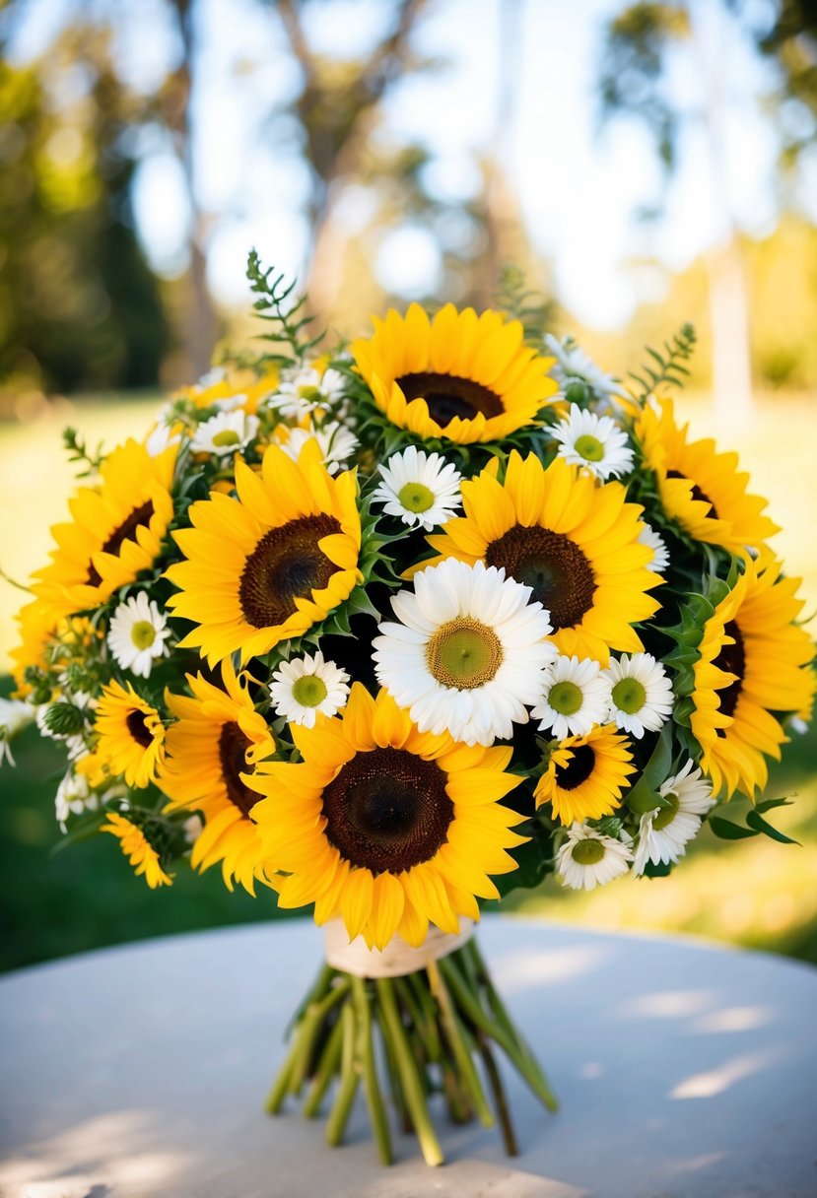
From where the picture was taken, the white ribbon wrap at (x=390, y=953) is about 81.0 centimeters away.
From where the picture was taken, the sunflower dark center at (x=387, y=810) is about 72.9 centimeters away.
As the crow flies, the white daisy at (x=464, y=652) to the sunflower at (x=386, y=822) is 8.5 centimeters.
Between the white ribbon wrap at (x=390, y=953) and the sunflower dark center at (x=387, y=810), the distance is 11.2 centimeters.
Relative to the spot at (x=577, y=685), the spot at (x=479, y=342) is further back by 10.6 centimeters.
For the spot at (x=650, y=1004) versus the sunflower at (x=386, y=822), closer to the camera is the sunflower at (x=386, y=822).
